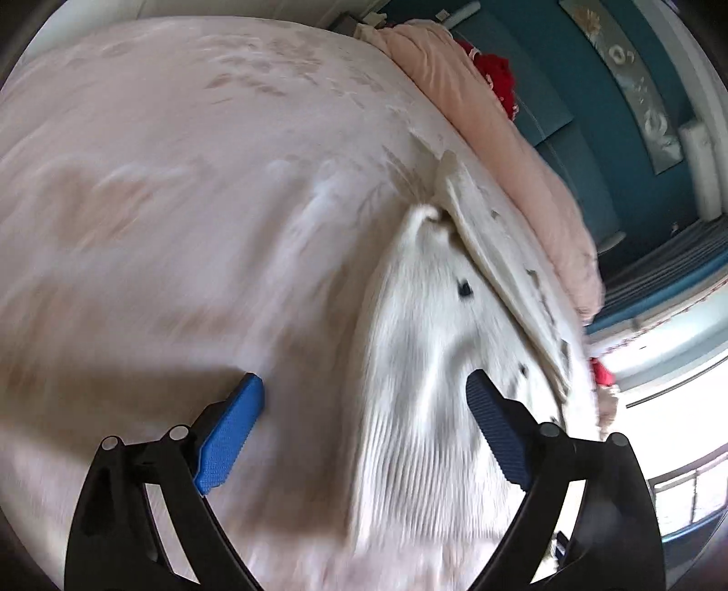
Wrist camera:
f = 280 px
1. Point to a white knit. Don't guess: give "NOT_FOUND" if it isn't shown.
(429, 363)
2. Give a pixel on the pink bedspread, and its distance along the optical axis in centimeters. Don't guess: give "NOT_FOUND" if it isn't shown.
(183, 206), 13 centimeters
